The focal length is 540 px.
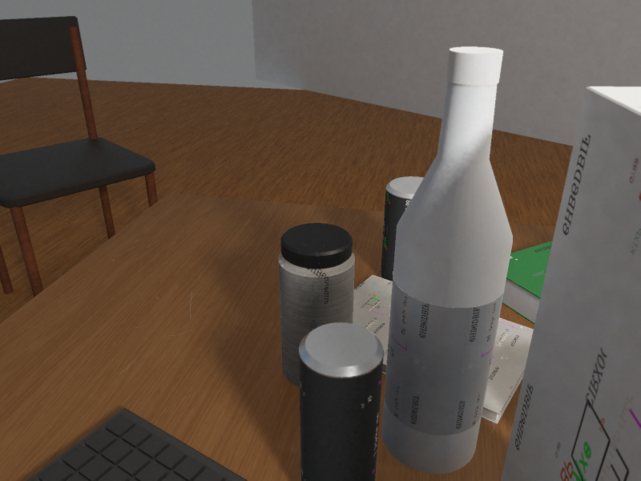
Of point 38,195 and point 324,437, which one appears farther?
point 38,195

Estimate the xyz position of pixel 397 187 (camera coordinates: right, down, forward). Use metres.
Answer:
(0.088, -0.060, 0.615)

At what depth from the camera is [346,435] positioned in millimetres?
336

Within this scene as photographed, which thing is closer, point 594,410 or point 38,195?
point 594,410

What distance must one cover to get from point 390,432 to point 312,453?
0.092m

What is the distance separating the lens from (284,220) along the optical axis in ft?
2.721

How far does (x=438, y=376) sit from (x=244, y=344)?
24.2cm

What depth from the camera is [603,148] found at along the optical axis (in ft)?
0.772

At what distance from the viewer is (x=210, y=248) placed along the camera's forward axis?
2.444 ft

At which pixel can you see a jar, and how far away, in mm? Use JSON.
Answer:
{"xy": [312, 285], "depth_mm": 436}

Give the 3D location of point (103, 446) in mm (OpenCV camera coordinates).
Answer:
(-165, 157, 412)

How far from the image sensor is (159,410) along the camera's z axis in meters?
0.470

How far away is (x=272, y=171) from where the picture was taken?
9.677ft

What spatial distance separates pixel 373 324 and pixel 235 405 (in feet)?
0.551

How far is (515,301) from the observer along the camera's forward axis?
1.987 ft

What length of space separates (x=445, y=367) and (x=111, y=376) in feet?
1.041

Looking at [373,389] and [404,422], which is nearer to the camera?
[373,389]

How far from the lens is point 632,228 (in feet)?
0.688

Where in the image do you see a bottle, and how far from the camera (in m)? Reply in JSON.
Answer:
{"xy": [448, 281], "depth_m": 0.337}
